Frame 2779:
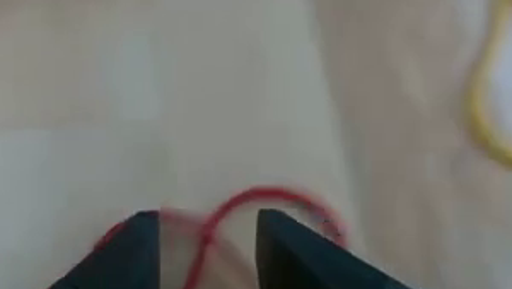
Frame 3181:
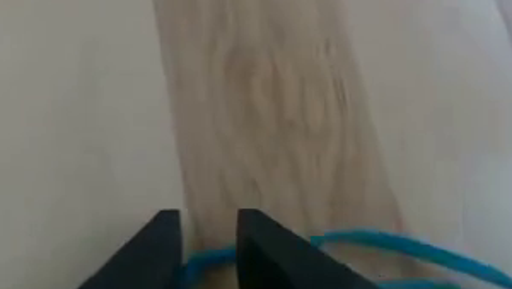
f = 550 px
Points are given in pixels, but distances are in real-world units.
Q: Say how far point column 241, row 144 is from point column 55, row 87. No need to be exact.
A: Approximately 0.04 meters.
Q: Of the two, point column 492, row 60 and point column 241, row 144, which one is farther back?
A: Point column 492, row 60.
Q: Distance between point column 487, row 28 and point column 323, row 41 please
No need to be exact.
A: Approximately 0.05 meters.
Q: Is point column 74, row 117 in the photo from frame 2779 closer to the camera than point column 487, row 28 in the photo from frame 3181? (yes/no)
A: Yes.
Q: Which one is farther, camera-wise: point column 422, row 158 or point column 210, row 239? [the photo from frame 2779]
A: Point column 422, row 158.
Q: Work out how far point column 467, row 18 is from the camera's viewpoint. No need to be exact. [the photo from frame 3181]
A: Approximately 0.15 meters.
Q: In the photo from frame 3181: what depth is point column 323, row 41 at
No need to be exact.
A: Approximately 0.14 meters.
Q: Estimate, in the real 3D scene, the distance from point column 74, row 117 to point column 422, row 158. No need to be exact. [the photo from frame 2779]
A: Approximately 0.09 meters.
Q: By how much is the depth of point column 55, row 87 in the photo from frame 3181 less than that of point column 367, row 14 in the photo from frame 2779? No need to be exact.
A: 0.05 meters.
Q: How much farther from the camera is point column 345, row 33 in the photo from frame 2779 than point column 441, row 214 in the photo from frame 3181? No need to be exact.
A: 0.02 meters.
